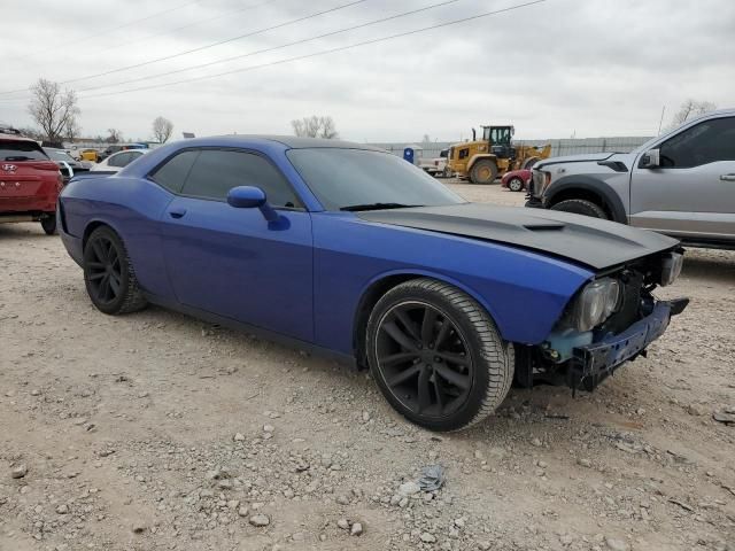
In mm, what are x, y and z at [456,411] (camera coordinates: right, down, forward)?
(408, 623, 2477)

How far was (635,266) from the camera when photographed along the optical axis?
2.88m

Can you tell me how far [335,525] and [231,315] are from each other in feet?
5.64

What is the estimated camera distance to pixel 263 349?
367 cm

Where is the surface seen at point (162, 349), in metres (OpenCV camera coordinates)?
(-1.40, 0.50, 3.68)

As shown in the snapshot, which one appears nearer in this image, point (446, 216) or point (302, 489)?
point (302, 489)

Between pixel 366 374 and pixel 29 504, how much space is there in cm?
180

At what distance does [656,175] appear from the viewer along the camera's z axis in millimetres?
6008

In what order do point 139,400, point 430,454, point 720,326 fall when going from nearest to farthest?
point 430,454, point 139,400, point 720,326

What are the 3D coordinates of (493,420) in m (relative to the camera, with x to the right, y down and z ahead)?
(0.64, 0.74, 2.77)

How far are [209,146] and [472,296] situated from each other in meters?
2.28

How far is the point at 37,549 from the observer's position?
1.86 metres

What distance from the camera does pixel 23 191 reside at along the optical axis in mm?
8039

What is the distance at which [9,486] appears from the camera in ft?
7.17

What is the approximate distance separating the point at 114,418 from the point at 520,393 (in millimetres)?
2189

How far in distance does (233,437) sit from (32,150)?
8030 millimetres

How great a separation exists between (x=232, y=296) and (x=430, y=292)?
4.65ft

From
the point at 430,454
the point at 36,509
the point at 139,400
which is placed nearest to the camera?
the point at 36,509

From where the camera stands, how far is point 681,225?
589 cm

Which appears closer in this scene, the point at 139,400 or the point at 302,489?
the point at 302,489

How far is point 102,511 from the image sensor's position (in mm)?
2061

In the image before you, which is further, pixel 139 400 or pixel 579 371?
pixel 139 400

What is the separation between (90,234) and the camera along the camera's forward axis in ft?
14.7
